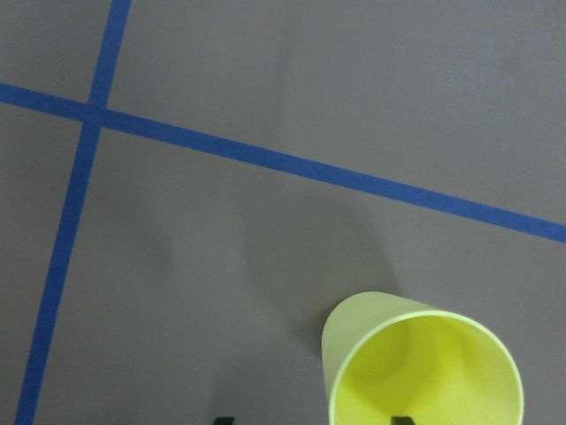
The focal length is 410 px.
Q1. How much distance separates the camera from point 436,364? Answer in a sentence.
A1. The distance from the camera to point 436,364 is 21.3cm.

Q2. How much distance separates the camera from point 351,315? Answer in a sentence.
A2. The distance from the camera to point 351,315 is 19.3cm.

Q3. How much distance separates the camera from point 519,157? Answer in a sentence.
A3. The distance from the camera to point 519,157 is 24.0cm.

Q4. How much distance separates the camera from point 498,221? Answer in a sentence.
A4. The distance from the camera to point 498,221 is 24.0cm.

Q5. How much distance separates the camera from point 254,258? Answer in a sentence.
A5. The distance from the camera to point 254,258 is 23.1cm.

